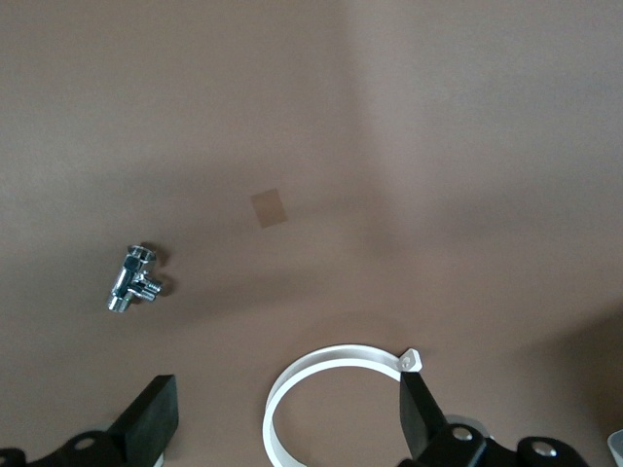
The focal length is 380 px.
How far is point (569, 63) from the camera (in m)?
0.298
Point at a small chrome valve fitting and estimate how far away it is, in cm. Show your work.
Location: (135, 277)
Edge pixels: (117, 274), (159, 292)
Span in pixels = √((159 − 117)² + (292 − 274)²) = 46 px
True span ≈ 3.7 cm
Distance = focal length × true span ÷ span in pixels = 380 × 3.7 ÷ 46 = 30.6 cm
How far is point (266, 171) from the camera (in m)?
0.312
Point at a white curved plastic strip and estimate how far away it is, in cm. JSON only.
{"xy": [321, 365], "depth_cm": 34.0}
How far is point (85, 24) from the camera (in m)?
0.279
